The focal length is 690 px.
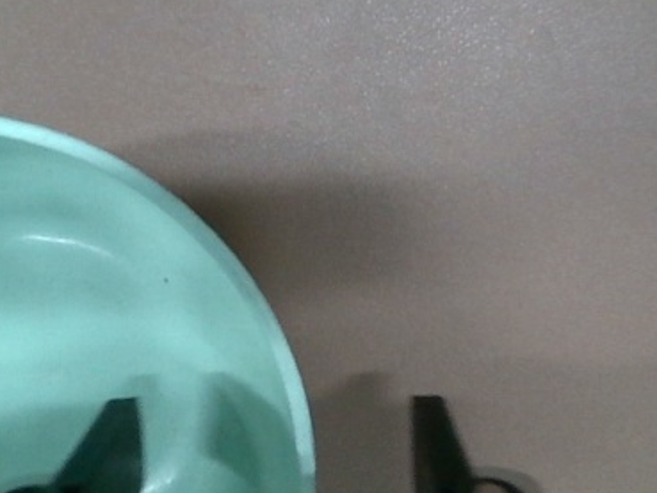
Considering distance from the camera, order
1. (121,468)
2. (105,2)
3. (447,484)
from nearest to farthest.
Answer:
(447,484) < (121,468) < (105,2)

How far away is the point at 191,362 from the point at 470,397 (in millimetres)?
74

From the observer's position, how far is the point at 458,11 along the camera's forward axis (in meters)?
0.17

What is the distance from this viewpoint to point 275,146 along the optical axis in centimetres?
17.6

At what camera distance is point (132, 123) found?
0.17m

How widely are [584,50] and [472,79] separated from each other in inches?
1.20

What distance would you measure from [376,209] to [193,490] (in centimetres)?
8.6

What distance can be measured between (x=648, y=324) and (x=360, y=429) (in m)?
0.08

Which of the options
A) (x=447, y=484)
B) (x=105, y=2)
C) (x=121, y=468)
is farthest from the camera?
(x=105, y=2)

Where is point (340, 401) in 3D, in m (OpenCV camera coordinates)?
(0.003, 0.041, 0.188)

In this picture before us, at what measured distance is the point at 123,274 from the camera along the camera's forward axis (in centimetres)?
17.6

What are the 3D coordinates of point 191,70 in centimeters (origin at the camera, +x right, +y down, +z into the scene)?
(-3.5, -4.5, 17.2)

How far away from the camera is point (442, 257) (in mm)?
183

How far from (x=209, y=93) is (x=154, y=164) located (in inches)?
0.92

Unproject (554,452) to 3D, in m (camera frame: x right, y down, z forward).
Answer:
(0.061, 0.055, 0.192)

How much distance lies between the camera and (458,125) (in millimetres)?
177

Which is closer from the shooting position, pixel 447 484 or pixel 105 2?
pixel 447 484

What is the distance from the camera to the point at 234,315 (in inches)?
6.54

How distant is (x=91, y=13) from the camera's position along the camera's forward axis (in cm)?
16.9

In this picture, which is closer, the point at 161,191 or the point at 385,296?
the point at 161,191

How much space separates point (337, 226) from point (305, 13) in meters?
0.06

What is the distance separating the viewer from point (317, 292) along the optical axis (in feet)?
0.60
